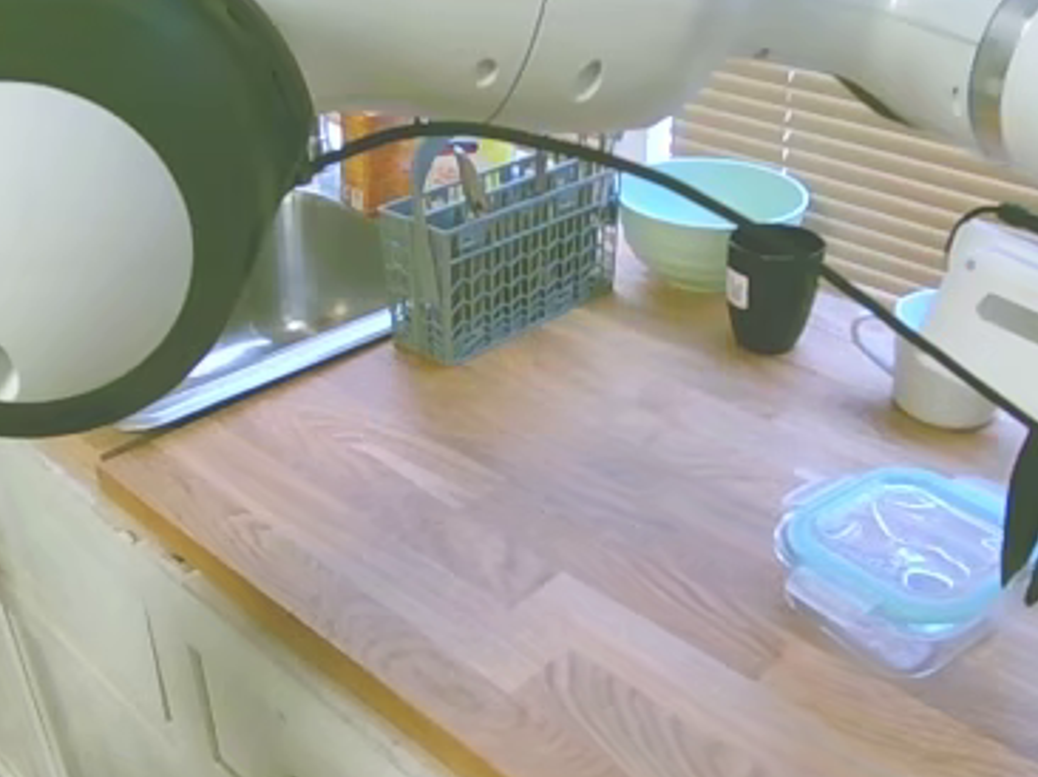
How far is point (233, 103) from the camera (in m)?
0.251
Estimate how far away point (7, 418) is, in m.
0.246
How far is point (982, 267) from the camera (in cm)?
57.0
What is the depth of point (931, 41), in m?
0.465
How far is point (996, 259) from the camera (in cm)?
56.3
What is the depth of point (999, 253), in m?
0.562
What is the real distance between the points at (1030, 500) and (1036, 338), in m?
0.087
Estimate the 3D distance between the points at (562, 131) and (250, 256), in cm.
12.6
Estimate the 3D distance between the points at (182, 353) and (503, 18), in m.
0.125
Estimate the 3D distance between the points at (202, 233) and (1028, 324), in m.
0.447
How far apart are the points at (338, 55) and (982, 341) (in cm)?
40.2
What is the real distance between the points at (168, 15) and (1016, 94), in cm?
31.9
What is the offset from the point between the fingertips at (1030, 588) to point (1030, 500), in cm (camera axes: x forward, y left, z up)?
-2.1, 0.9, 4.9
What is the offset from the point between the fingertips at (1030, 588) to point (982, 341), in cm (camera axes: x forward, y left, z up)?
-2.4, 3.5, 13.2
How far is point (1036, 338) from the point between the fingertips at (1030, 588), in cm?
14.1
